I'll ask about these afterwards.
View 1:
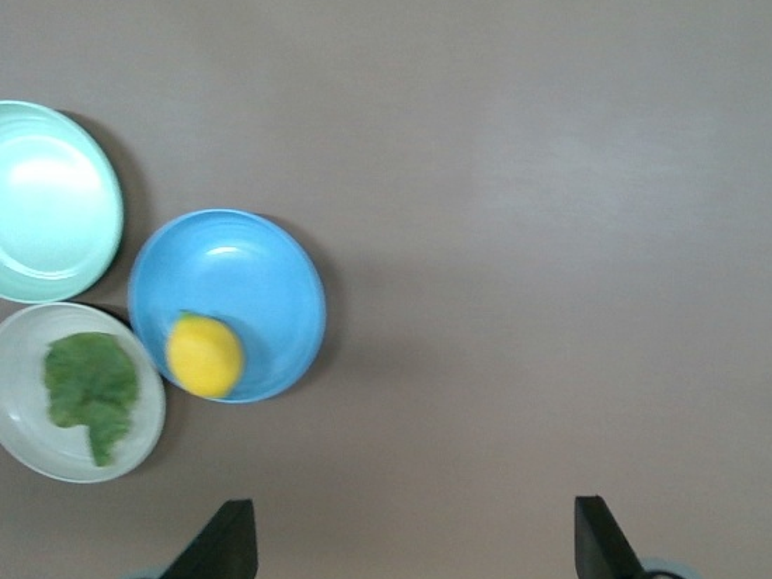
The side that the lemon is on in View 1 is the left.
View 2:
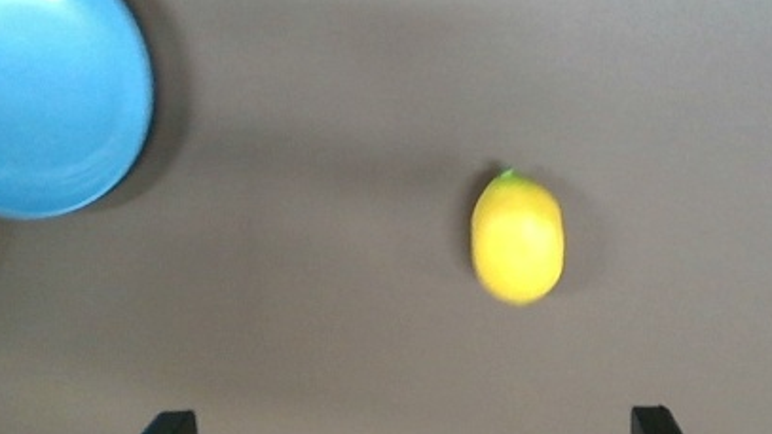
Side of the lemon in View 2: right.
